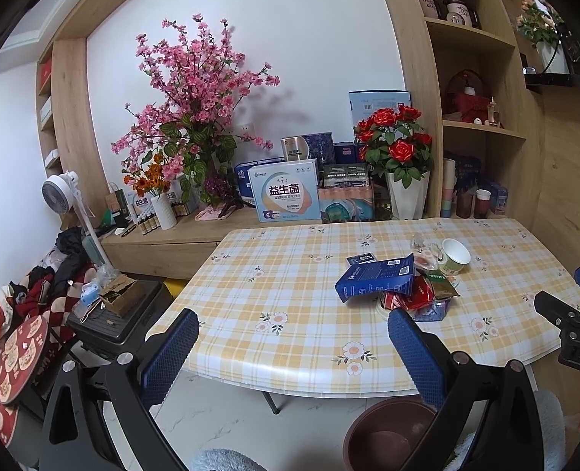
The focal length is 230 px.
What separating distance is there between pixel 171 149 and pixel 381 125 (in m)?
0.887

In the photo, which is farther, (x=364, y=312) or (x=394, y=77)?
(x=394, y=77)

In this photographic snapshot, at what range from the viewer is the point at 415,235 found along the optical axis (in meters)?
0.656

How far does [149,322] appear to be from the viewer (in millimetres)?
882

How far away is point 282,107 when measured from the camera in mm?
1015

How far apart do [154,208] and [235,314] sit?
37.03 inches

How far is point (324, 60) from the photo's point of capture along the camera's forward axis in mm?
852

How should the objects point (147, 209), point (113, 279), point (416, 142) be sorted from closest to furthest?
point (416, 142)
point (113, 279)
point (147, 209)

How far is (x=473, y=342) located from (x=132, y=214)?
1.823m

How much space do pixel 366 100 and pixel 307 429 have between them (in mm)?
1283

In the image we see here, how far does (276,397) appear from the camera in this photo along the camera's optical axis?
72.3 centimetres

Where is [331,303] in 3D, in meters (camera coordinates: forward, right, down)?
(0.483, 0.089, 0.145)

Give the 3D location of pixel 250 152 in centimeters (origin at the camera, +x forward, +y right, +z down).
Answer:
(116.4, -20.9, -43.7)

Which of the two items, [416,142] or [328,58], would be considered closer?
[416,142]

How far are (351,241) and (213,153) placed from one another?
89.1 cm

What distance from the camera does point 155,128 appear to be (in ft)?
2.862

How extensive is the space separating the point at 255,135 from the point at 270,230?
1.863 ft

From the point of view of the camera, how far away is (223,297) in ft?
1.816

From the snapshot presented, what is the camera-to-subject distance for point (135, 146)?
30.91 inches

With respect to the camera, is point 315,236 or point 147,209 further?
point 147,209

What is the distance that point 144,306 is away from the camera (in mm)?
886

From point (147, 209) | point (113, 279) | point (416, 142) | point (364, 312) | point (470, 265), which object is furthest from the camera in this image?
point (147, 209)

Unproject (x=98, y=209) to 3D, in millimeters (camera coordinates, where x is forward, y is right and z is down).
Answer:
(1393, -1519, -221)
